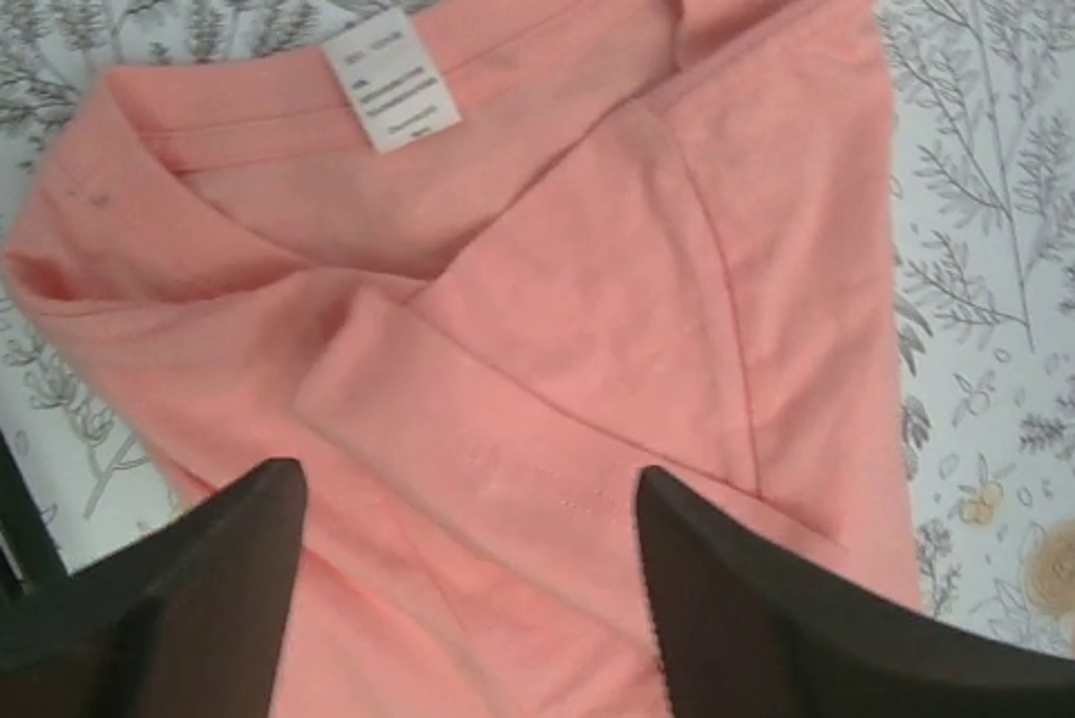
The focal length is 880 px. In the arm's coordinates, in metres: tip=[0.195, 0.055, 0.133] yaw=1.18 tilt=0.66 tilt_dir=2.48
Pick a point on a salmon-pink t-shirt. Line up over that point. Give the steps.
Salmon-pink t-shirt: at (624, 271)
Going straight down, the gripper lands at: (395, 359)
Gap right in the image: about 0.071 m
Gap up in the image: about 0.021 m
Image right, in the arm's axes = (cos(yaw), sin(yaw)) = (cos(1.18), sin(1.18)) = (0.381, 0.925)
Image up, in the arm's axes = (-sin(yaw), cos(yaw)) = (-0.925, 0.381)
Move = gap right * image right + gap up * image up = 0.071 * (0.381, 0.925) + 0.021 * (-0.925, 0.381) = (0.008, 0.074) m
Goal = tip + move = (0.195, 0.055) + (0.008, 0.074) = (0.203, 0.129) m
Distance to move = sqrt(0.008^2 + 0.074^2) = 0.074 m
Lined up before the move (within 0.02 m)? 0.074 >= 0.02, so no
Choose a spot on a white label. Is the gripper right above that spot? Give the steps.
White label: at (389, 79)
Going straight down, the gripper lands at: (395, 359)
Gap right in the image: about 0.001 m
Gap up in the image: about 0.075 m
Image right, in the arm's axes = (cos(yaw), sin(yaw)) = (cos(1.18), sin(1.18)) = (0.381, 0.925)
Image up, in the arm's axes = (-sin(yaw), cos(yaw)) = (-0.925, 0.381)
Move = gap right * image right + gap up * image up = 0.001 * (0.381, 0.925) + 0.075 * (-0.925, 0.381) = (-0.069, 0.029) m
Goal = tip + move = (0.195, 0.055) + (-0.069, 0.029) = (0.126, 0.084) m
Distance to move = sqrt((-0.069)^2 + 0.029^2) = 0.075 m
Lined up (within 0.02 m)? 0.075 >= 0.02, so no
